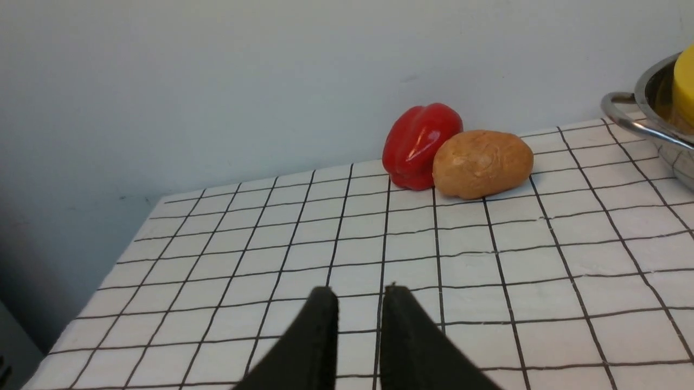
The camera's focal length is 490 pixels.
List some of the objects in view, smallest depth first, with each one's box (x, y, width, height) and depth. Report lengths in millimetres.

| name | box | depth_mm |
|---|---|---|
| metal colander | [601, 53, 93, 138] | 446 |
| brown potato | [433, 129, 101, 71] | 448 |
| red bell pepper | [382, 103, 81, 88] | 493 |

